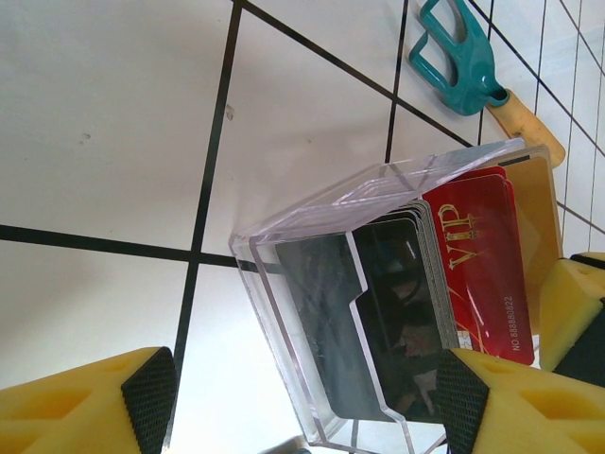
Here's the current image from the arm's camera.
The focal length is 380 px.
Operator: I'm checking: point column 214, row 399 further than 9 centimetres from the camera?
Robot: Yes.
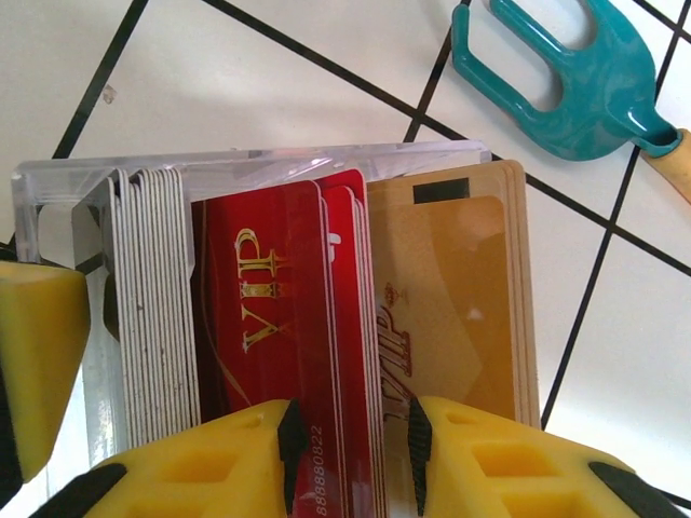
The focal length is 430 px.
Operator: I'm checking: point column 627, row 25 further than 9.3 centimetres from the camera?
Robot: Yes.
